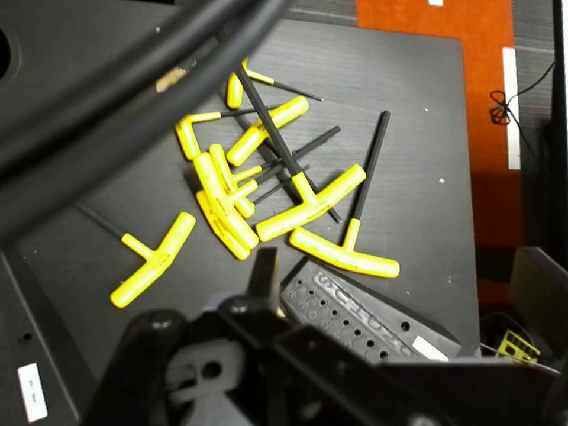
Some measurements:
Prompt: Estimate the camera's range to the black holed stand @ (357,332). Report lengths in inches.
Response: 17.5 inches

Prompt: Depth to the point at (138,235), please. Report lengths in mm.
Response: 427 millimeters

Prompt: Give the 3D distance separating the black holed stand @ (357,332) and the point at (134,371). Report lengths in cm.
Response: 37.9 centimeters

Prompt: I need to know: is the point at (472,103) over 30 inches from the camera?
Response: yes

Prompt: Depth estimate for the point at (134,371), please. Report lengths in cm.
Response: 9.2 centimeters

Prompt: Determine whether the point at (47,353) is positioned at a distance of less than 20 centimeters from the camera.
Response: no

